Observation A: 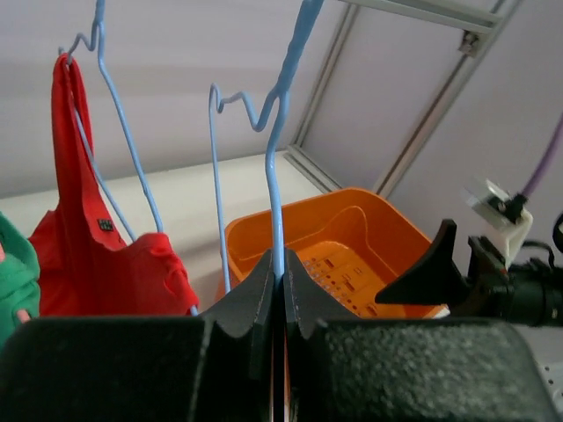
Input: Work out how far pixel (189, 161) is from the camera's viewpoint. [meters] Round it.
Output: 0.88 m
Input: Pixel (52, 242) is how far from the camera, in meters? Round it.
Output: 0.49 m
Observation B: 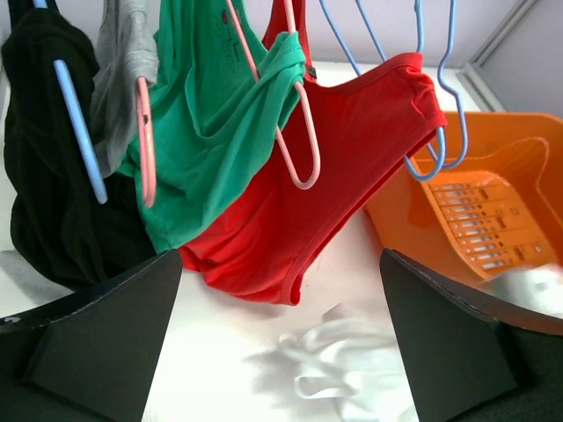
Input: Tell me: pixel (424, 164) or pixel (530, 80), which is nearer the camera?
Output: pixel (424, 164)
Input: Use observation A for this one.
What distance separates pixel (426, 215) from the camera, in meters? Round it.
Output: 0.82 m
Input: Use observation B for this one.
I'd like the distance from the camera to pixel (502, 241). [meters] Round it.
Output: 0.62 m
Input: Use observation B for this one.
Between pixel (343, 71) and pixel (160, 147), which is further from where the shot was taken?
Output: pixel (343, 71)
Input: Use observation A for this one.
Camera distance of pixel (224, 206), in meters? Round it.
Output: 0.79 m
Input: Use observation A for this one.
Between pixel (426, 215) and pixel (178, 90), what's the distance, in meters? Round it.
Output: 0.63 m
